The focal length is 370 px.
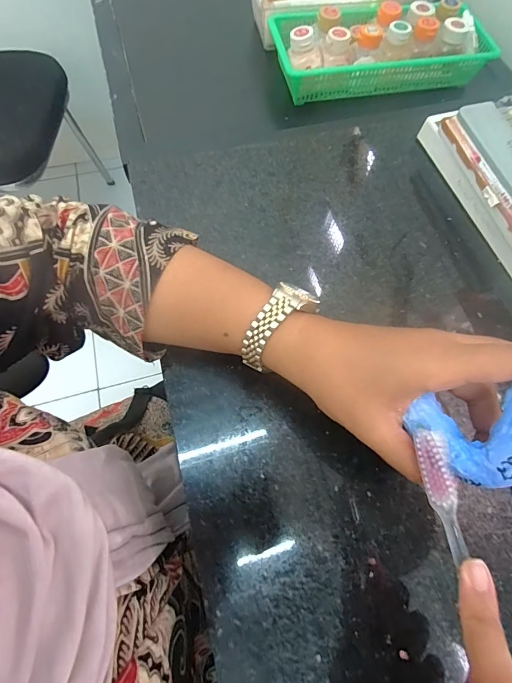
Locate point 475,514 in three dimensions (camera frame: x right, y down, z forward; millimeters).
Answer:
(150, 116, 259)

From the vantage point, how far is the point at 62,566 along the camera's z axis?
0.18 meters

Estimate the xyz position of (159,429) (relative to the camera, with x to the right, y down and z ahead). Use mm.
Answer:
(-122, 109, 491)

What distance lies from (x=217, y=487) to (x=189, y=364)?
0.09 meters

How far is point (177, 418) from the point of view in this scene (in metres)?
0.28

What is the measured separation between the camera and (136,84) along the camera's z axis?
39.47 inches

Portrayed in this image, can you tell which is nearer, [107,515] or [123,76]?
[107,515]

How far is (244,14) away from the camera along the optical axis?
0.86 metres

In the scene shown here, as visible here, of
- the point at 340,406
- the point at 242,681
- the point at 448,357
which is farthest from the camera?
the point at 242,681

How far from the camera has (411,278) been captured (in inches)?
12.58

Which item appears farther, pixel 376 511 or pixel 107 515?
pixel 376 511

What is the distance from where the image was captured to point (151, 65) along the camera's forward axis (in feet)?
3.15

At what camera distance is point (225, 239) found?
13.03 inches

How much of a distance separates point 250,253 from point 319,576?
0.799 ft

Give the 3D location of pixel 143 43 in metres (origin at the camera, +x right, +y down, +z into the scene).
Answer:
(-0.295, -0.781, 0.905)

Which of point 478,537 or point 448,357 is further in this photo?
point 478,537

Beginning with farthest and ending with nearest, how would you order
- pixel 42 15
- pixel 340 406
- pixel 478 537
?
pixel 42 15 > pixel 478 537 > pixel 340 406

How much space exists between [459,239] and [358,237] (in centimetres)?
9.9

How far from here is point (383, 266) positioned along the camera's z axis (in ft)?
1.06

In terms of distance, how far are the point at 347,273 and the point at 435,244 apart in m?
0.09

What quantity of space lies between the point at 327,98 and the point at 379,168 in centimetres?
21.2

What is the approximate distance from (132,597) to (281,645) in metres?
0.09

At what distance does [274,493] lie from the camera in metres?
0.26
